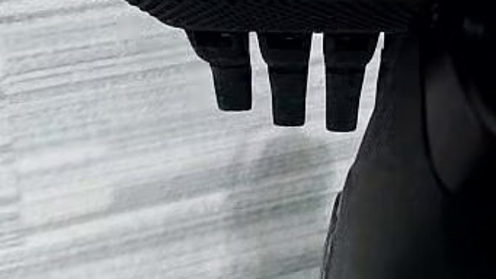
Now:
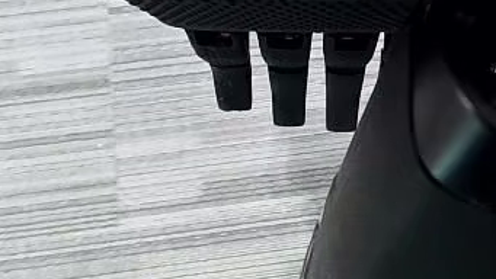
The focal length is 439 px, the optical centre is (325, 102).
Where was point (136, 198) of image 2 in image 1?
[42, 213]
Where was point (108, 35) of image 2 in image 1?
[0, 46]
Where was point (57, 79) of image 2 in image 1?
out of view
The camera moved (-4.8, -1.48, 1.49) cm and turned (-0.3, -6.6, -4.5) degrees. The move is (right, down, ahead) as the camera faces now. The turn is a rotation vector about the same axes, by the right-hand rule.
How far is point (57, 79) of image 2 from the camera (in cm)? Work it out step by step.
Match in image 1: out of view, so can't triangulate
Depth ≈ 57.5 cm
